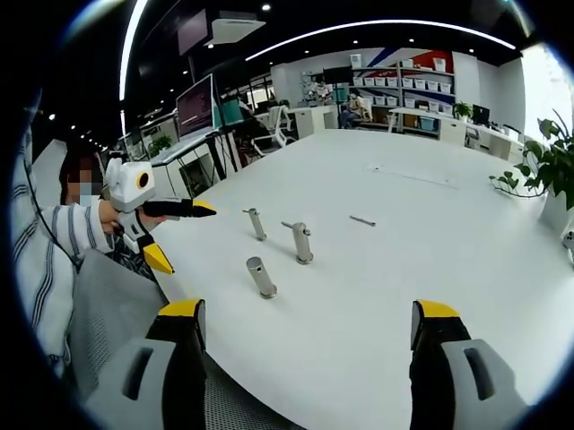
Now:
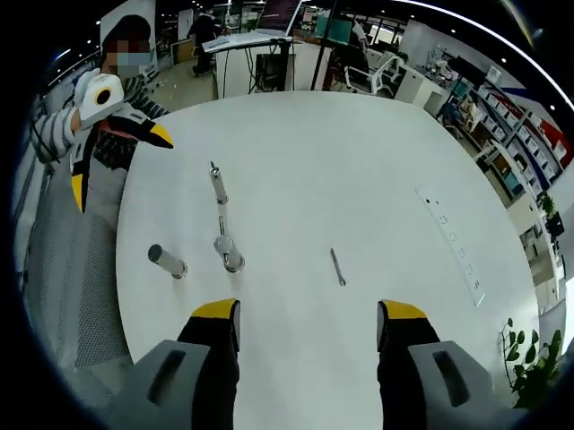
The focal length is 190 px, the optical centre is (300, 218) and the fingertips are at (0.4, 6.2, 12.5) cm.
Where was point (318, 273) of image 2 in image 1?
[354, 231]
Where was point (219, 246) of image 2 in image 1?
[297, 229]
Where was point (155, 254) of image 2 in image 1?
[255, 264]
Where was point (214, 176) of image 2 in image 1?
[254, 214]
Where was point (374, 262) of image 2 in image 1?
[378, 207]
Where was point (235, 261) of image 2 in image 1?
[306, 252]
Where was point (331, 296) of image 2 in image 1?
[374, 236]
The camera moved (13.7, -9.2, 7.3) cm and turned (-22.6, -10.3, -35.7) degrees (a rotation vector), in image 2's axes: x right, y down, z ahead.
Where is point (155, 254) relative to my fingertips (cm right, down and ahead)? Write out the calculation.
In image 1: (255, 264)
Lens distortion: too large to triangulate
Depth ≈ 15.5 cm
Right of the camera ≈ -15.3 cm
Down from the camera ≈ 3.8 cm
From the fingertips = (right, down, depth) - fingertips = (-15.3, 3.8, 15.5) - (0.4, 6.2, 12.5) = (-15.7, -2.4, 3.0) cm
Between the fingers? no
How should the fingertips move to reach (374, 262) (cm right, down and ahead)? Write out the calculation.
In image 1: (378, 207)
Lens distortion: small
Corrected for the turn = (378, 207) rotated by (22.6, 10.3, 35.7) degrees = (440, 196)
Parallax in x = 440 - 374 = 66 px
Pixels from centre = 440 - 300 = 140 px
Depth = (focal length * move right - pixels from centre * move ahead) / parallax = (190 * 13.7 - 140 * 7.3) / 66 = (2603 - 1022) / 66 = 1581 / 66 = 24.0 cm
Right of the camera ≈ 10.0 cm
Down from the camera ≈ 5.9 cm
From the fingertips = (right, down, depth) - fingertips = (10.0, 5.9, 24.0) - (0.4, 6.2, 12.5) = (9.6, -0.3, 11.5) cm
Between the fingers? no
